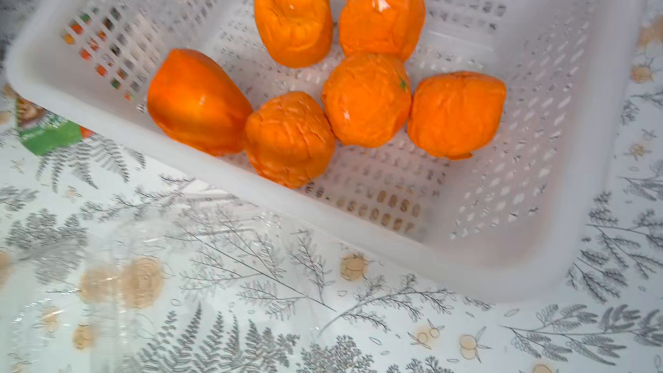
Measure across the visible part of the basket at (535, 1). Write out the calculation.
True span ~ 29.3 cm
Edge pixels: (66, 116), (618, 116)
Span in pixels = 618 - 66 = 552 px
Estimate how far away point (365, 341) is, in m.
0.23
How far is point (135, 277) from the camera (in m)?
0.27
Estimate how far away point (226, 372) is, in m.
0.23
